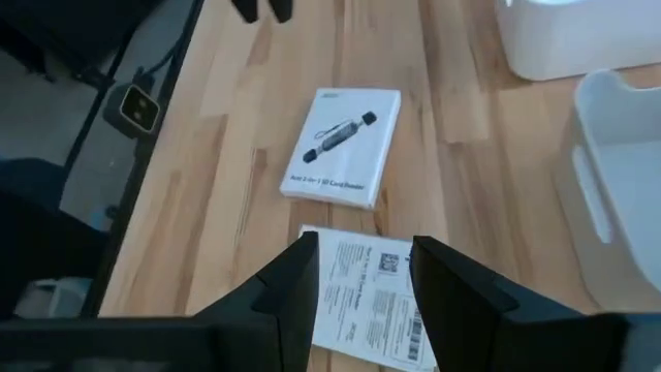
In the gripper's forward direction, the gap from the tips to the barcode label near (368, 295) measures 9.6 centimetres.
Measured in the wrist cam image, the barcode label near (368, 295)'s vertical distance from the end effector's aim line is 9.7 centimetres down.
